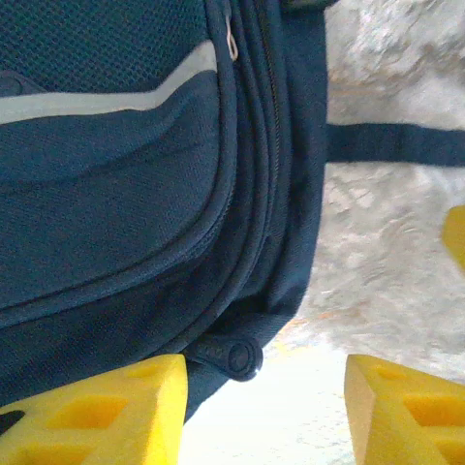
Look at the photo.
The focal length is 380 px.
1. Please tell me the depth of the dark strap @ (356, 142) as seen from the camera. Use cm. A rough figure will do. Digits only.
23
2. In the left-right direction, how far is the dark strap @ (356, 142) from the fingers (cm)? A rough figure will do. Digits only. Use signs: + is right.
+5
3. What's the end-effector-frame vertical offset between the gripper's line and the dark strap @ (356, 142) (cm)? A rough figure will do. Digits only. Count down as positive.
-2
